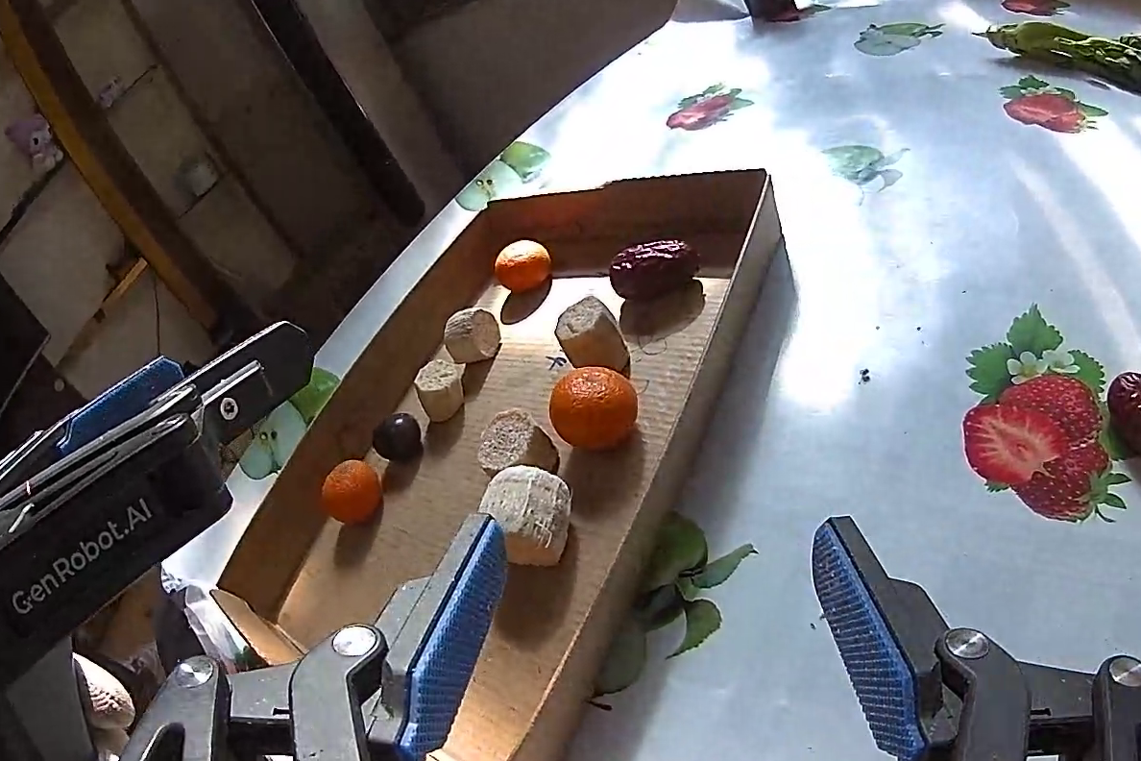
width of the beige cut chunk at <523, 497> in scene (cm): 3.2
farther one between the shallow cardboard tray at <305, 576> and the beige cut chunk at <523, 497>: shallow cardboard tray
